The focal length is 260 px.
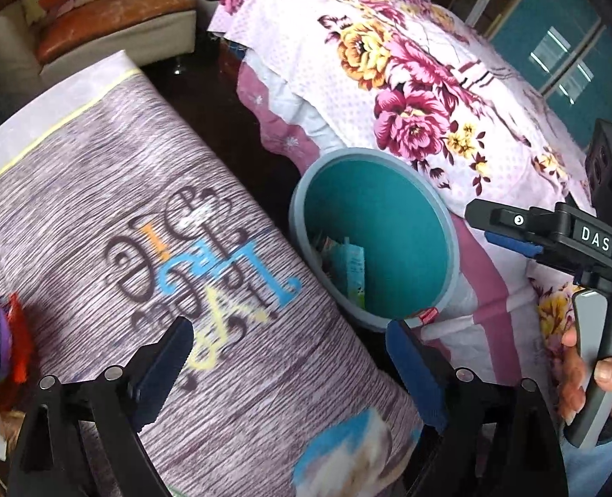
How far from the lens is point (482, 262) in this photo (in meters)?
0.321

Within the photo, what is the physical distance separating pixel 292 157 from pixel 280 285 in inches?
19.83

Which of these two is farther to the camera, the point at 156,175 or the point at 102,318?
the point at 156,175

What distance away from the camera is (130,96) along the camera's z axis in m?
0.187

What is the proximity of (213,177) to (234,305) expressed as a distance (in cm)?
9.8

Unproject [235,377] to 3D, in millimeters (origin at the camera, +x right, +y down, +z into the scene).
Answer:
(-43, 81, 145)

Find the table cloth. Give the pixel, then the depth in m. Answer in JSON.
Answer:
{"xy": [96, 212], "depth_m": 0.151}

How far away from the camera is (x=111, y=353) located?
12.5cm

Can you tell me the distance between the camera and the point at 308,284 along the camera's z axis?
187 mm

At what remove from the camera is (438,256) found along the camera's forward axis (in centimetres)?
34.1

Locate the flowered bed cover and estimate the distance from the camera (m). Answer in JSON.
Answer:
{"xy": [414, 86], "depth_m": 0.284}

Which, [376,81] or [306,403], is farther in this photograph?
[376,81]

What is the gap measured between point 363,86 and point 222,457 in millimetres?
460

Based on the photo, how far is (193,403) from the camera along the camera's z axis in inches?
5.13

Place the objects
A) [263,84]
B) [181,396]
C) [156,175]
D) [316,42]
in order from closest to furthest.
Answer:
[181,396]
[156,175]
[316,42]
[263,84]

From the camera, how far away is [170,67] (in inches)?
34.97

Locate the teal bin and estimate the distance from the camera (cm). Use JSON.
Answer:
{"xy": [384, 179], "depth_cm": 36.7}

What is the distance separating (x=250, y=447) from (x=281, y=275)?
0.121 m

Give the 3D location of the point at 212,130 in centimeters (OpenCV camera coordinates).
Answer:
(-33.7, -43.9, 85.1)

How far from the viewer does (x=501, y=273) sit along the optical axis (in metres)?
0.300
